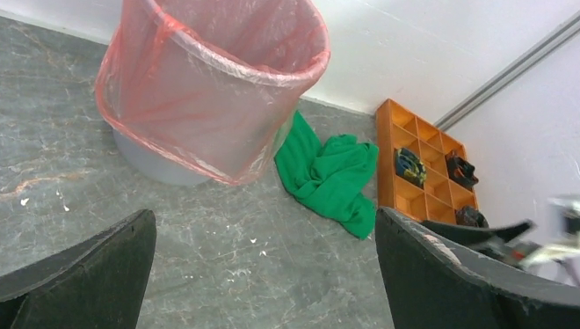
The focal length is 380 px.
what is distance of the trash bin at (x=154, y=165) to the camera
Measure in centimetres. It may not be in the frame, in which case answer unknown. 53.7 cm, roughly.
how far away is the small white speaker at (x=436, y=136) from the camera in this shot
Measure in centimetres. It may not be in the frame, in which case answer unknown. unknown
